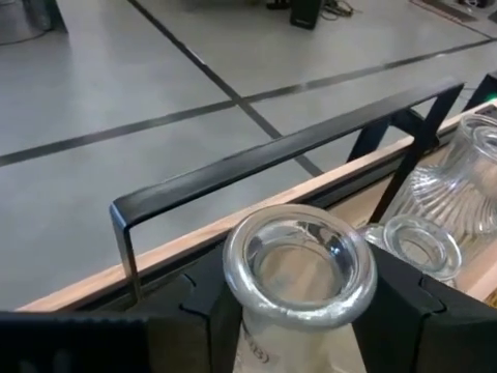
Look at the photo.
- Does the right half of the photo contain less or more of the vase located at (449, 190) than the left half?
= more
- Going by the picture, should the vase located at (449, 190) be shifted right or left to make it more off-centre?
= right
